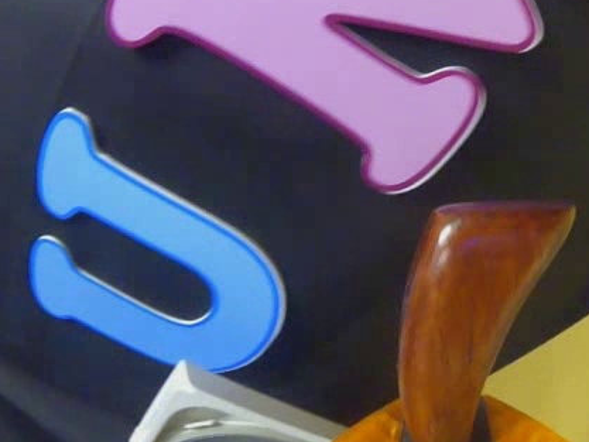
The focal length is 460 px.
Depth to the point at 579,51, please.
Approximately 249 millimeters.
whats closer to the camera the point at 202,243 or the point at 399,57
The point at 399,57.
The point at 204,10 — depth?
Approximately 278 millimeters.
